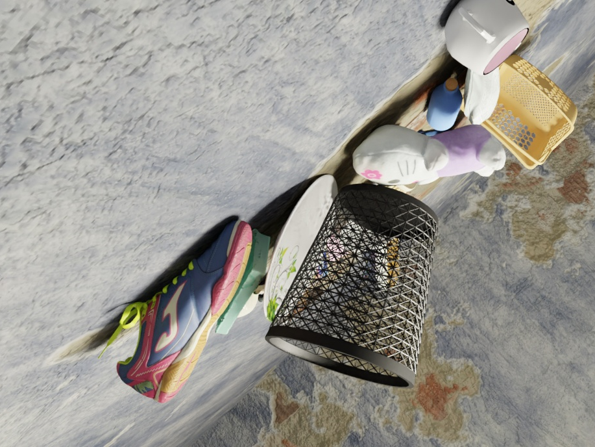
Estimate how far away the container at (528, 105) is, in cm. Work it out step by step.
Edge pixels: (495, 71), (564, 139)
Actual span ≈ 17.6 cm
Span in pixels = √((564 - 495)² + (139 - 71)²) = 97 px
Focal length ≈ 600 px
Distance from the camera = focal length × actual span / span in pixels = 600 × 17.6 / 97 = 108.9 cm
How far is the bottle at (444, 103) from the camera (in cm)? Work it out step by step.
Edge pixels: (453, 74), (437, 131)
Actual span ≈ 9.1 cm
Span in pixels = √((453 - 437)² + (131 - 74)²) = 59 px
Distance from the camera = focal length × actual span / span in pixels = 600 × 9.1 / 59 = 92.5 cm
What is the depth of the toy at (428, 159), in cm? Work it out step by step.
Edge pixels: (352, 155), (506, 155)
Actual span ≈ 21.9 cm
Span in pixels = 506 - 352 = 154 px
Distance from the camera = focal length × actual span / span in pixels = 600 × 21.9 / 154 = 85.3 cm
